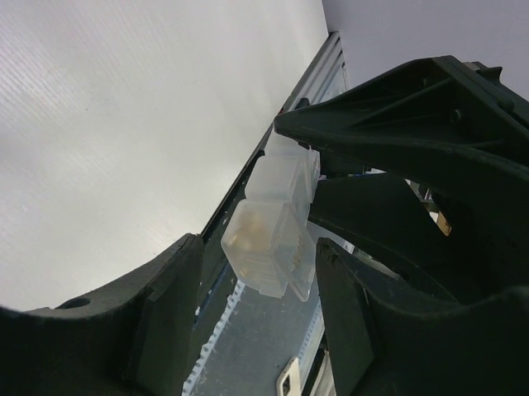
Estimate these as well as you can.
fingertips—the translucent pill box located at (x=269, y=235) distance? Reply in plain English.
The straight-line distance between the gripper tips and the translucent pill box located at (x=269, y=235) is 2.2 cm.
